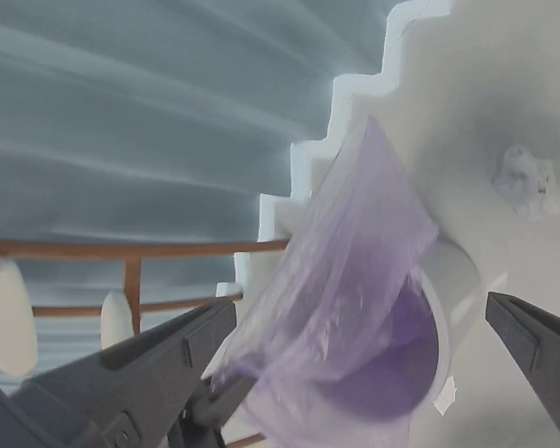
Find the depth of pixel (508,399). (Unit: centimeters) 29.6 centimeters
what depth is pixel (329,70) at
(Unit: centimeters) 52.0 centimeters
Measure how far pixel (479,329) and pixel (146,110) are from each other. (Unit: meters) 0.674 meters
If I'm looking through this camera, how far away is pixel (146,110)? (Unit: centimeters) 45.8 centimeters
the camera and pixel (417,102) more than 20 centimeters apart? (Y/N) Y
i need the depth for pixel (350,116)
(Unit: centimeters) 56.9 centimeters
